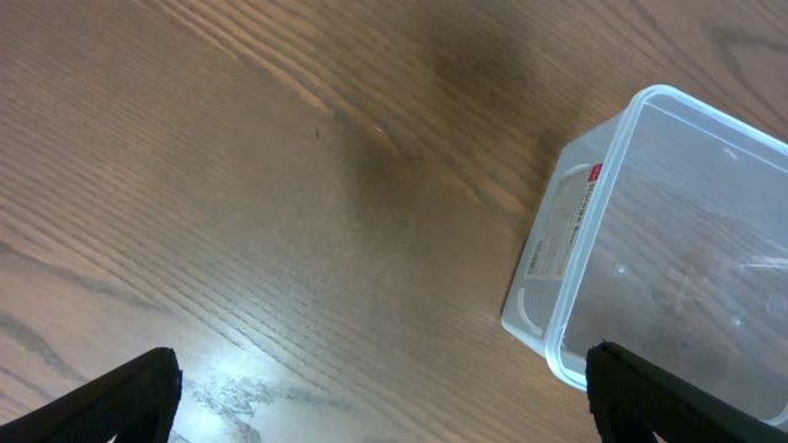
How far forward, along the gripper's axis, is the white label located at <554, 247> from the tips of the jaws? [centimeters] The approach-axis offset between the TCP and the white label located at <554, 247> is 15.4 cm.
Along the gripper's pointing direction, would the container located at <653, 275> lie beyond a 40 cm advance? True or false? False
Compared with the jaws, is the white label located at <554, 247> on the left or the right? Compared with the jaws, the white label located at <554, 247> is off to the right.
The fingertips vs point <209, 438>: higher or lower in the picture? The fingertips are higher in the picture.
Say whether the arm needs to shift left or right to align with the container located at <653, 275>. To grasp the container located at <653, 275>, the jaws have to slide right.
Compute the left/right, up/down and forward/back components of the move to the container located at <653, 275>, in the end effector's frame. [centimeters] Measured from the fingertips in the end effector's frame, the container located at <653, 275> lies 21.9 cm right, 11.7 cm down and 21.5 cm forward.
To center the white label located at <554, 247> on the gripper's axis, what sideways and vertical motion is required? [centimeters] Aligning the claw with the white label located at <554, 247> in the gripper's own frame takes 10.2 cm right and 5.6 cm down.
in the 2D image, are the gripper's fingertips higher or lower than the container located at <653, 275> In the 2D image, the gripper's fingertips appear lower than the container located at <653, 275>.
